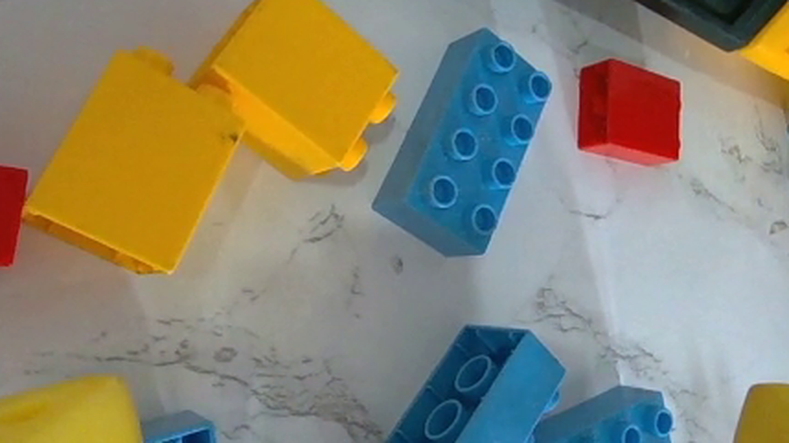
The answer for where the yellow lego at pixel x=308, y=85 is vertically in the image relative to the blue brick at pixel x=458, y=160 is up.
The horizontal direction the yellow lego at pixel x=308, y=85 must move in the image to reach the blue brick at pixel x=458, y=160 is right.
